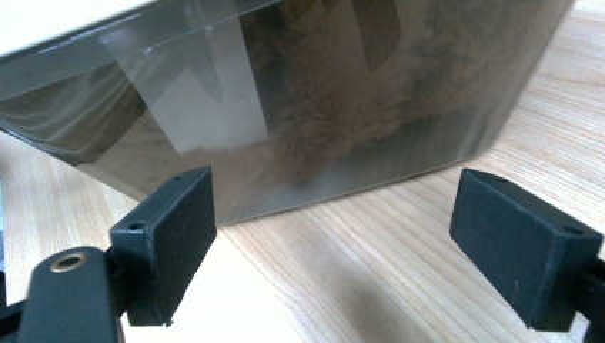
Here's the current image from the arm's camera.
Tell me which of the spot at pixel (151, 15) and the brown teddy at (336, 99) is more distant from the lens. The brown teddy at (336, 99).
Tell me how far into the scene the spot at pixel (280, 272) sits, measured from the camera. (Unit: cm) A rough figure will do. Approx. 16 centimeters.
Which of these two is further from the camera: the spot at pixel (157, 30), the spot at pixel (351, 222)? The spot at pixel (351, 222).
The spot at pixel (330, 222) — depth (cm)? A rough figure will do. Approx. 17 centimeters.
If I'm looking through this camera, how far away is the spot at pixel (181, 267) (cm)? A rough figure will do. Approx. 8 centimeters.
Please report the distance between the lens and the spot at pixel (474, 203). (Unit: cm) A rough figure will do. Approx. 9 centimeters.
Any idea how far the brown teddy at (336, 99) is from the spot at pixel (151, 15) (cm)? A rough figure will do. Approx. 7 centimeters.
